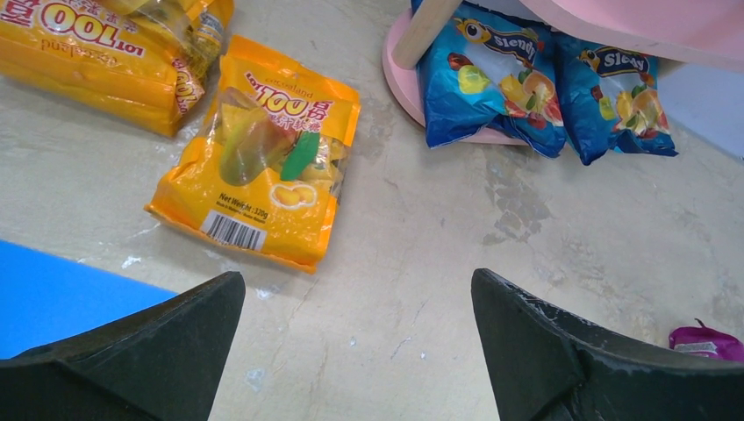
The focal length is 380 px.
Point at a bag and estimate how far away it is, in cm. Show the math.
Pixel: (246, 193)
Endpoints: (203, 128), (337, 194)
Size in the image = √((337 − 203)² + (194 − 128)²) = 149 px
True size ≈ 10.9 cm
Depth = focal length × true size ÷ size in the image = 380 × 10.9 ÷ 149 = 27.8 cm
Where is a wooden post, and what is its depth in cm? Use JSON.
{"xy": [411, 46], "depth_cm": 38.3}
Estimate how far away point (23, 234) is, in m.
0.27
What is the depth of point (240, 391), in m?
0.29
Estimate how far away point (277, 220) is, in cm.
27.5
